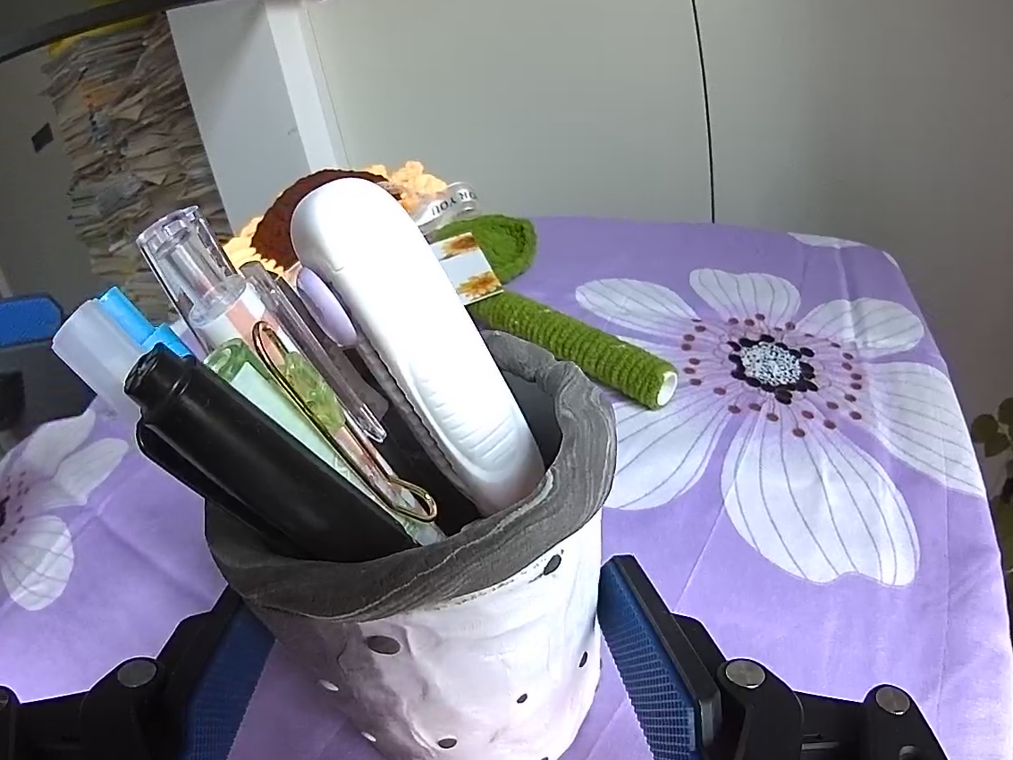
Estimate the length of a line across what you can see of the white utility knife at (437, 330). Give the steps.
Physical size ≈ 1.6 cm
Endpoints: (386, 367), (466, 310)
Apparent size = √((466 - 386)² + (367 - 310)²) = 98 px
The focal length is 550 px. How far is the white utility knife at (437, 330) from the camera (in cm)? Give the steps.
Distance from the camera = focal length × physical size / apparent size = 550 × 1.6 / 98 = 9.0 cm
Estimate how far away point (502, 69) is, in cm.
57.7
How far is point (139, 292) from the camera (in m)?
1.377
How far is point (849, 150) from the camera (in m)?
0.432
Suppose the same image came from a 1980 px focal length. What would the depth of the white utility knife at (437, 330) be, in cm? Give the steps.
Distance from the camera = focal length × physical size / apparent size = 1980 × 1.6 / 98 = 32.3 cm
